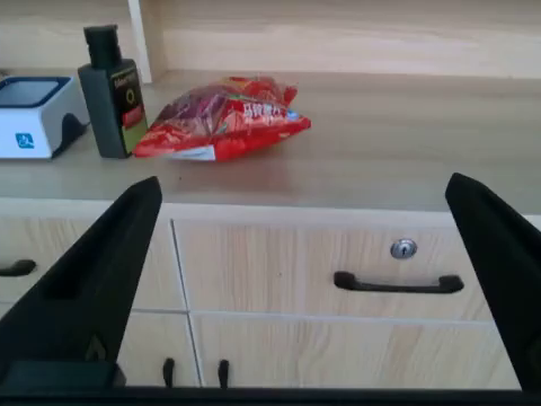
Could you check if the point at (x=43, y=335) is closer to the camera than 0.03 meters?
No.
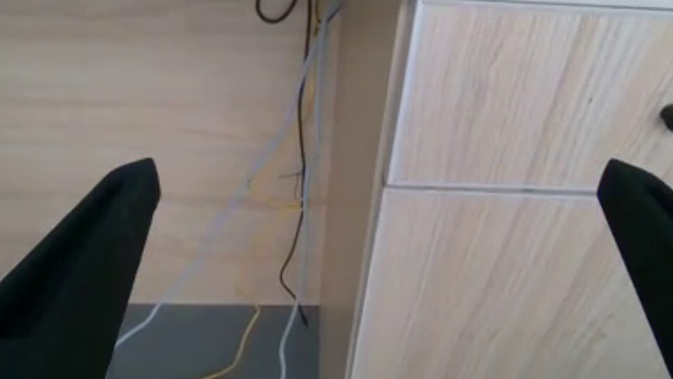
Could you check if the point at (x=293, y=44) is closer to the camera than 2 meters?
Yes.
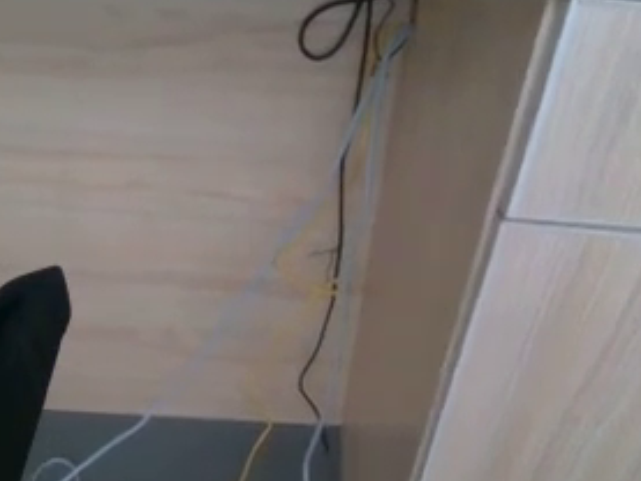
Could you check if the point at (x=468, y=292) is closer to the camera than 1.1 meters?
Yes.
